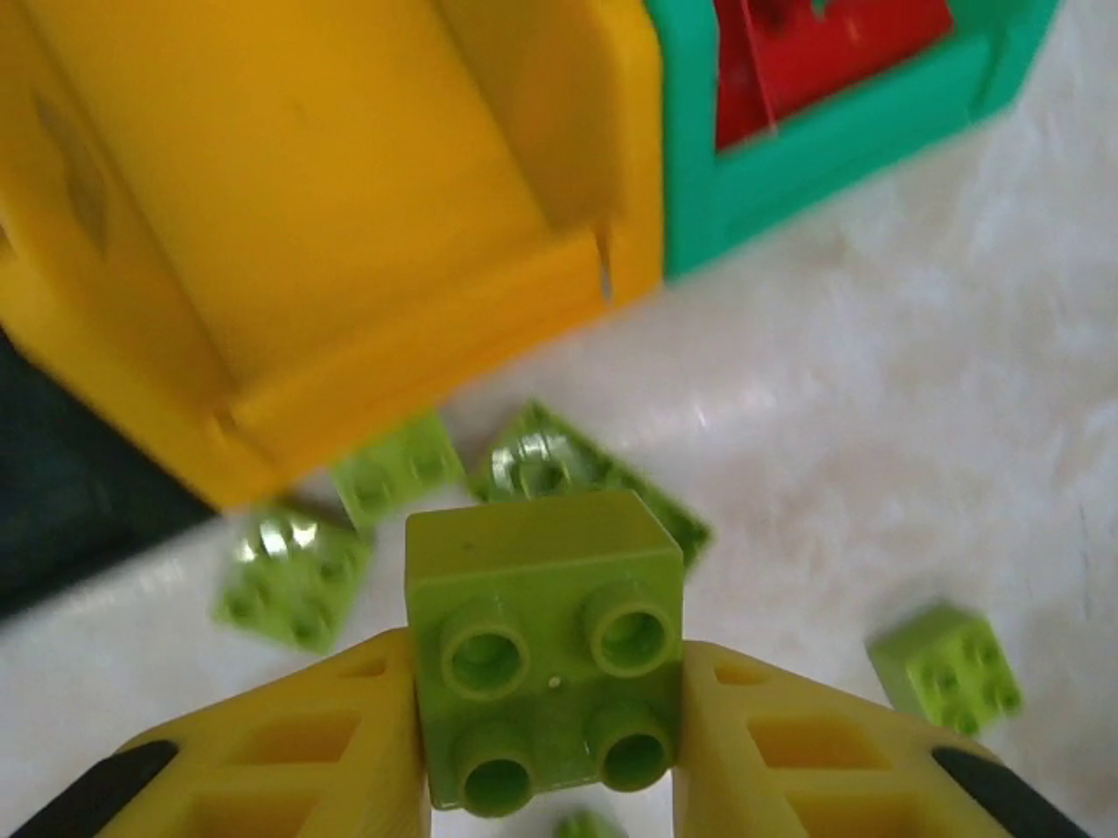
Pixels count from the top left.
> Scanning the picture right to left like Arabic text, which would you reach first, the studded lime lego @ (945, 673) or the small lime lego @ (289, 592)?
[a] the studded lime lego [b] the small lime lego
[a]
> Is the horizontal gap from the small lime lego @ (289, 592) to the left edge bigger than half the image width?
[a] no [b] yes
[a]
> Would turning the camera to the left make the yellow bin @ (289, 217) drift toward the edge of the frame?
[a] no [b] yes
[a]
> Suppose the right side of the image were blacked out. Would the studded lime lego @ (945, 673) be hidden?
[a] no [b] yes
[b]
